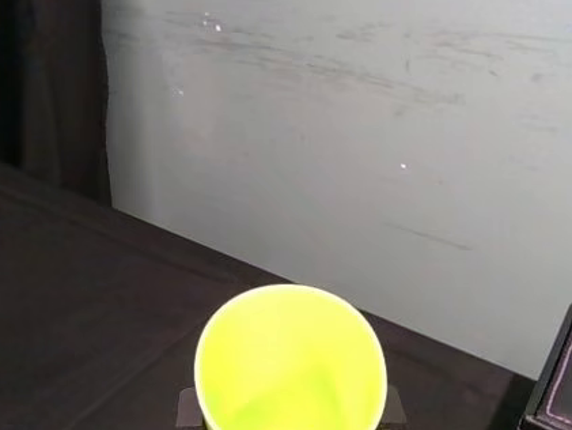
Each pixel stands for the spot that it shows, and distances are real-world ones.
The spot at pixel <163, 104> lies at a distance from the spot at pixel <167, 343> of about 0.58 meters.
The camera is separated from the spot at pixel <421, 157> by 0.70 meters.
The distance from the camera to the spot at pixel <355, 41> comes out to 0.69 meters.
From the viewpoint of this photo, the spot at pixel <163, 104> is 0.93 meters away.
Out of the spot at pixel <487, 238> and the spot at pixel <57, 15>, closest to the camera is the spot at pixel <487, 238>.
The photo places the spot at pixel <167, 343> at a depth of 0.45 meters.
The spot at pixel <99, 340> appears at a camera distance of 0.45 meters.
